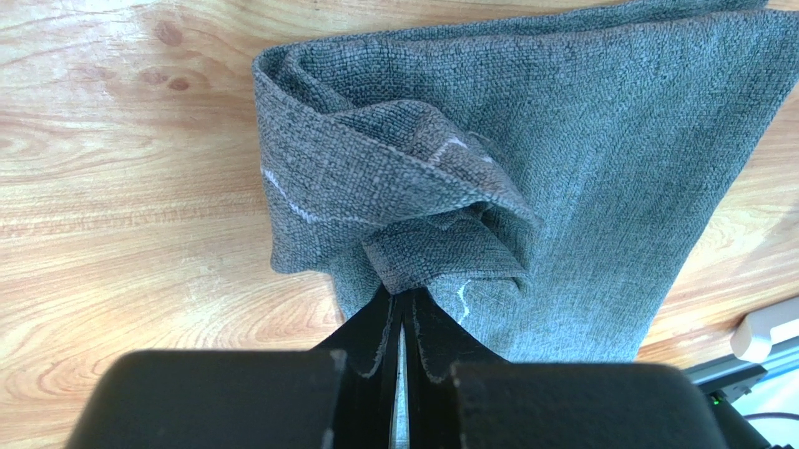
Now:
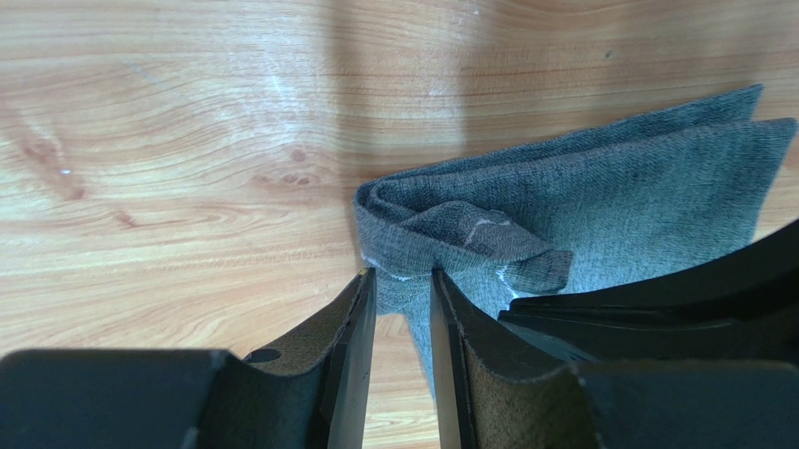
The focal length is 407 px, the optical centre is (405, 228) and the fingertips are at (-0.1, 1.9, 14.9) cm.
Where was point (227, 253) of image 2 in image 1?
[34, 210]
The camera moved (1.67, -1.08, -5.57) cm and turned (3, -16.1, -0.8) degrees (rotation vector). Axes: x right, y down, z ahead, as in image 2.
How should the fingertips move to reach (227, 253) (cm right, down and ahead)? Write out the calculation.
Same point in image 1: (34, 210)
Lens distortion: small
With the camera's turn undone = (34, 210) rotated by (-3, 16.1, 0.8) degrees = (205, 229)
Disparity in y = 229 - 253 = -24 px
Pixels from centre = 229 - 228 = 1 px
Depth = (focal length × move down - pixels from centre × move ahead) / disparity = (407 × (-1.08) - 1 × (-5.57)) / (-24) = (-439.56 - (-5.57)) / (-24) = -433.99 / (-24) = 18.1 cm
Right of the camera = (x - centre x) × depth / focal length = (227 - 405) × 18.1 / 407 = -7.9 cm
Down from the camera = (y - centre y) × depth / focal length = (253 - 228) × 18.1 / 407 = 1.1 cm
Offset = (right, down, depth) - fingertips = (-7.9, 1.1, 18.1) - (-0.1, 1.9, 14.9) = (-7.8, -0.8, 3.2) cm
Is that point where the fingertips would close? no
